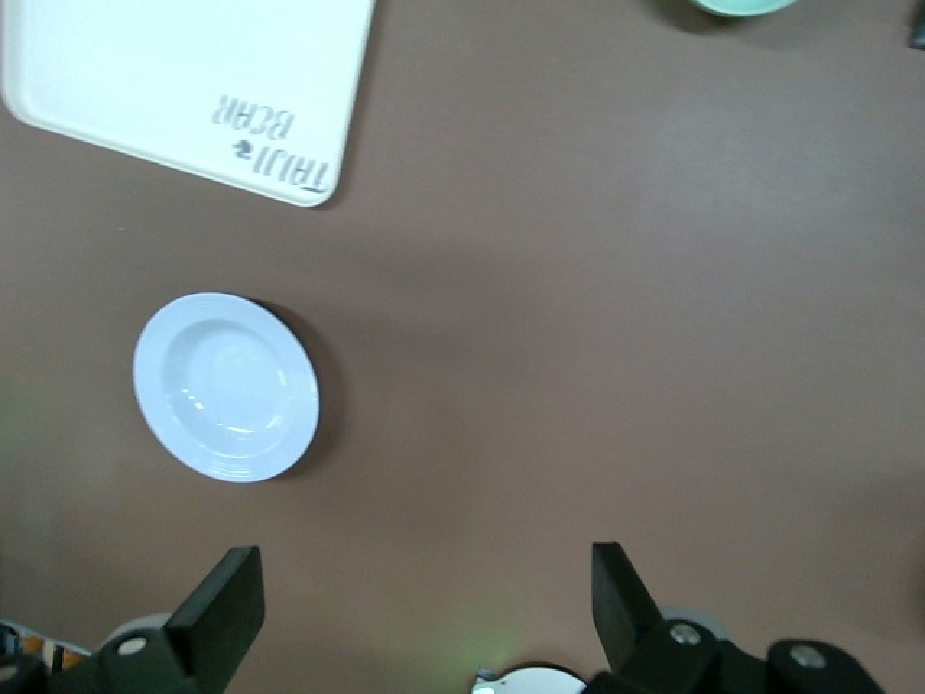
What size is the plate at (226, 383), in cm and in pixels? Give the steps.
Real size ≈ 21.8 cm
Opposite edges: (170, 304), (282, 472)
Size in pixels = √((282 - 170)² + (472 - 304)²) = 202 px
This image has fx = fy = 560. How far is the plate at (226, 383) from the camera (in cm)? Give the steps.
Distance = focal length × real size / size in pixels = 560 × 21.8 / 202 = 60.4 cm
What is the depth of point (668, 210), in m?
0.518
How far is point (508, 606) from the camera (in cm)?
65.7
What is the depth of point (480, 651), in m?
0.681
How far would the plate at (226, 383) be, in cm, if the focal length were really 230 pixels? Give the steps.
Distance = focal length × real size / size in pixels = 230 × 21.8 / 202 = 24.8 cm
